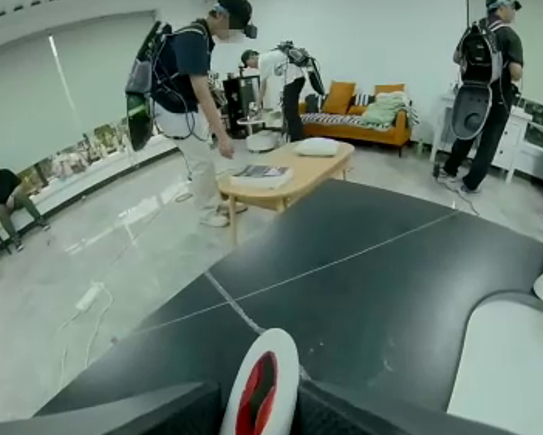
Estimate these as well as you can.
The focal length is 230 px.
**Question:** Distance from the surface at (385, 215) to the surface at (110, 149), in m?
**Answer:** Approximately 4.342 m.

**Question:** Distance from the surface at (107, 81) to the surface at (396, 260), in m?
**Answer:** Approximately 4.549 m.

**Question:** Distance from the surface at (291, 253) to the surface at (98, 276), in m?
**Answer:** Approximately 1.755 m.

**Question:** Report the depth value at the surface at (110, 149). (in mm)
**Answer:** Approximately 3397 mm.

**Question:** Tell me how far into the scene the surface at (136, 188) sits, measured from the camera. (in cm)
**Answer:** Approximately 280.9 cm.

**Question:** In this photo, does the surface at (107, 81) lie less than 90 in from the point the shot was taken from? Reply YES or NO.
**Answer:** NO.

